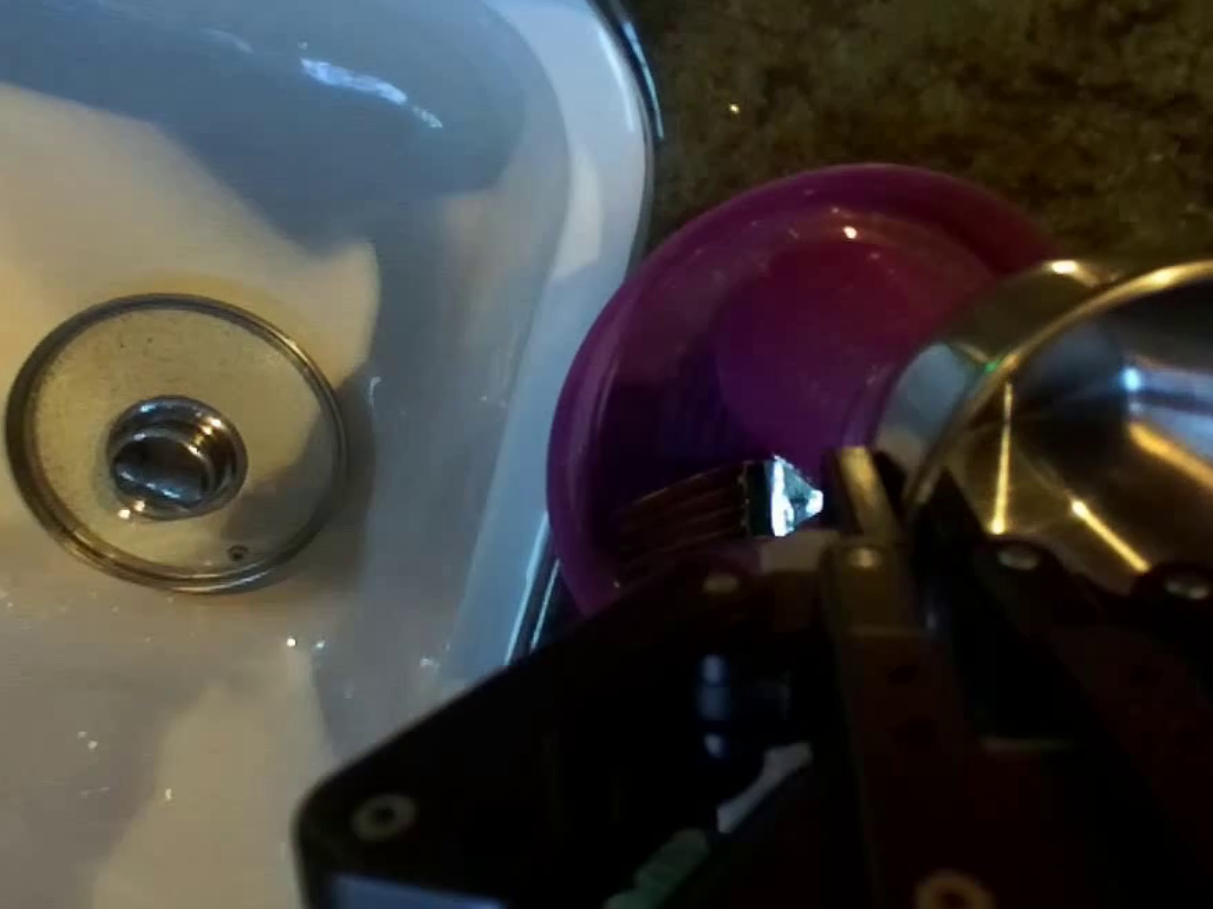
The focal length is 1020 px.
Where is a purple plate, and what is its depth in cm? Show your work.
Pixel: (757, 336)
Opposite edges: (550, 515), (966, 182)
Size in the image = √((966 − 550)² + (515 − 182)²) = 533 px
True size ≈ 15.5 cm
Distance = focal length × true size / size in the image = 1020 × 15.5 / 533 = 29.7 cm
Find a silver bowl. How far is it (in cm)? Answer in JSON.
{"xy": [1163, 415], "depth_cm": 19.1}
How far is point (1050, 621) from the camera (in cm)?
11.2
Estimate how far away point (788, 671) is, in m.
0.122
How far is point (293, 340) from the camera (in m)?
0.506
